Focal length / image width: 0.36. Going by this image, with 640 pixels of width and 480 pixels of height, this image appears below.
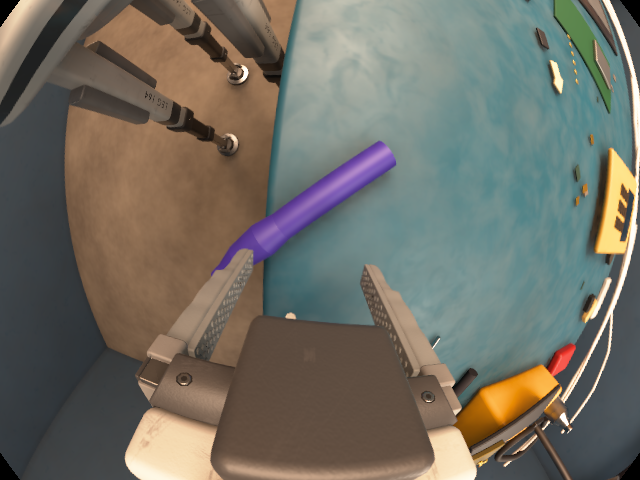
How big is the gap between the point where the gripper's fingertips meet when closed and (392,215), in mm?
101

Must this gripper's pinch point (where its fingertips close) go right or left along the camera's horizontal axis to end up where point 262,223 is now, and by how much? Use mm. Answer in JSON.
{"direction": "left", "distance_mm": 39}

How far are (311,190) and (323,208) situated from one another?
0.017 meters

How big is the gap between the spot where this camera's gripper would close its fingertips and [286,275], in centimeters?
6.8

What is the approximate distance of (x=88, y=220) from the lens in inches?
35.40

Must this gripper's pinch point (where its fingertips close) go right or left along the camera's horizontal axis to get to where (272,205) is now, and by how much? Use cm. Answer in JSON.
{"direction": "left", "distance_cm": 3.5}

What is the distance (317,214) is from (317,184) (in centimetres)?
2.4

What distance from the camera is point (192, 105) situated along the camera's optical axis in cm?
78.4

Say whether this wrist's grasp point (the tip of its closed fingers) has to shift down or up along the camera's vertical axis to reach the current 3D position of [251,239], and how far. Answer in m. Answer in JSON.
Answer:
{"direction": "up", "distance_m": 0.021}

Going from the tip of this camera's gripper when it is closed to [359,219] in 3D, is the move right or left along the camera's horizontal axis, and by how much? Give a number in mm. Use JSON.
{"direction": "right", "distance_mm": 46}

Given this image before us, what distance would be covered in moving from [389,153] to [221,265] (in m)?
0.174

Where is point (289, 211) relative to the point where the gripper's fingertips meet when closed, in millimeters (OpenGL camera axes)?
(-16, 43, -15)

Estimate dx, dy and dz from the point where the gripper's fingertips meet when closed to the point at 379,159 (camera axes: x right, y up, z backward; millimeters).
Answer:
(56, 84, -4)

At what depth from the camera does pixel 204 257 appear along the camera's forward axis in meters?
1.011

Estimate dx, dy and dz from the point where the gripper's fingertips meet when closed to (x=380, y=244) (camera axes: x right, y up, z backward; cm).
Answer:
(6.8, 1.6, -5.5)

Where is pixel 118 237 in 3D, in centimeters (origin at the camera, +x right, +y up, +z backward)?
(-112.6, 1.4, -94.9)

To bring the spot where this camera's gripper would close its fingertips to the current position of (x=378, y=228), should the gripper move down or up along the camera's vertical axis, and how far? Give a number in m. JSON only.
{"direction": "up", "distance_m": 0.031}

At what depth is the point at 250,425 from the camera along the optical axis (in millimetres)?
23

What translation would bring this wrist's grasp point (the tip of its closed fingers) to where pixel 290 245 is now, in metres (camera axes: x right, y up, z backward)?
(-0.019, 0.015, -0.051)

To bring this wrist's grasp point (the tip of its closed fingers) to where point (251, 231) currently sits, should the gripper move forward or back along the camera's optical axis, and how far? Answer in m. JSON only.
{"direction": "forward", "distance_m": 0.019}
